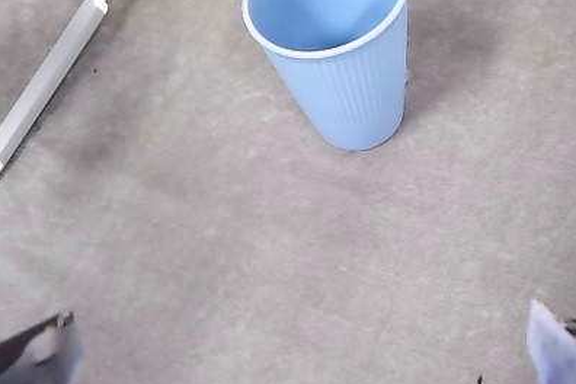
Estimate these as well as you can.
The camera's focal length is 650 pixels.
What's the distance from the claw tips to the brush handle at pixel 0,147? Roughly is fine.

39cm

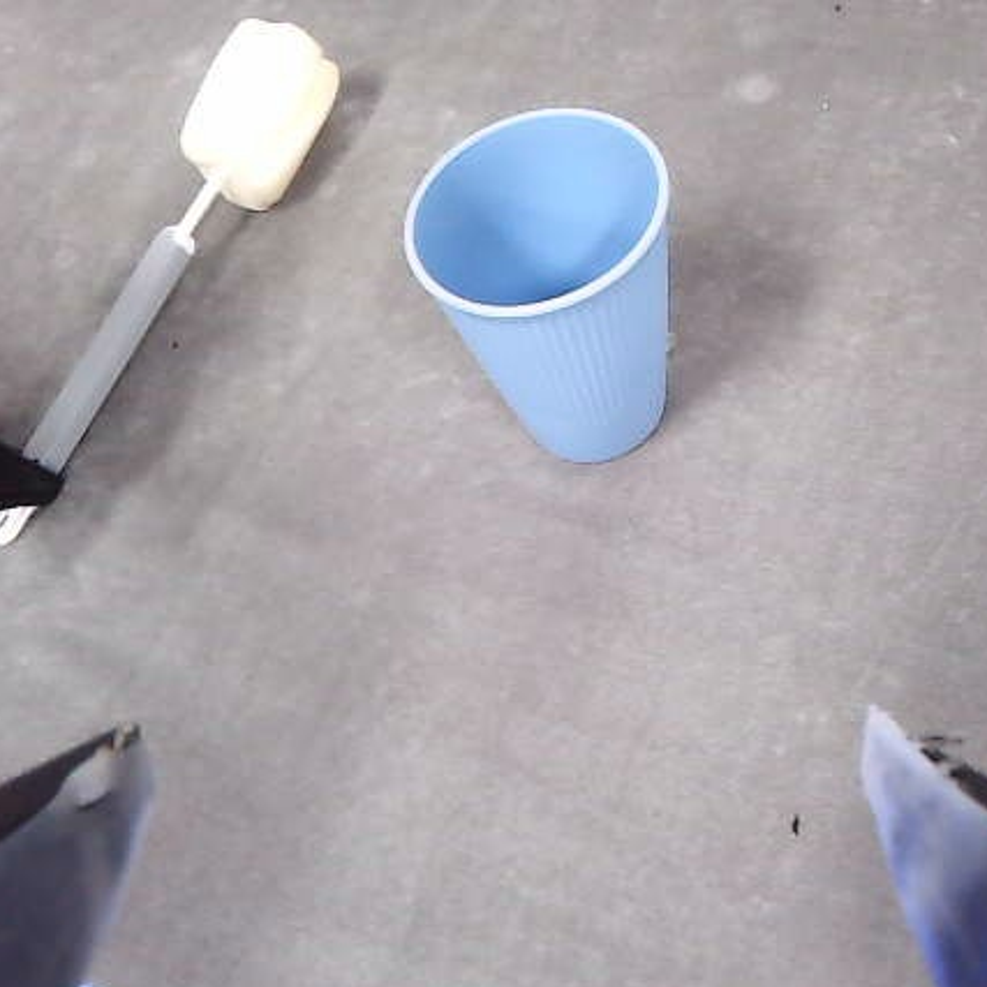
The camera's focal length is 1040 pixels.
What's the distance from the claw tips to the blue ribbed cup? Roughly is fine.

27cm

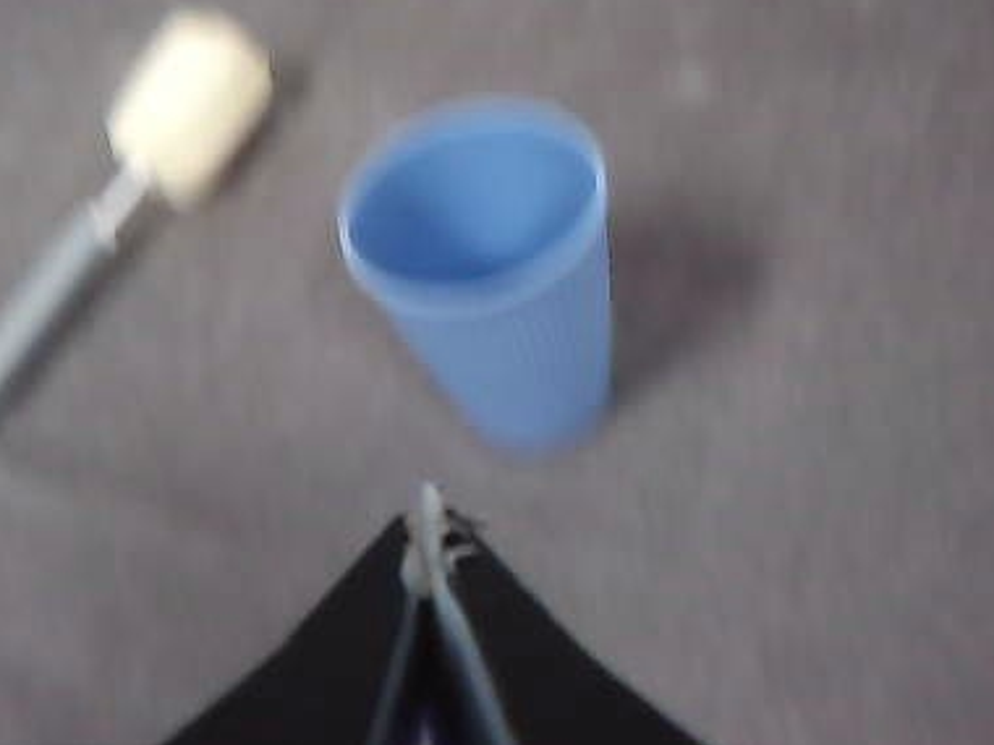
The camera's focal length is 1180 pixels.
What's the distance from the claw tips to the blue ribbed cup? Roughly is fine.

27cm

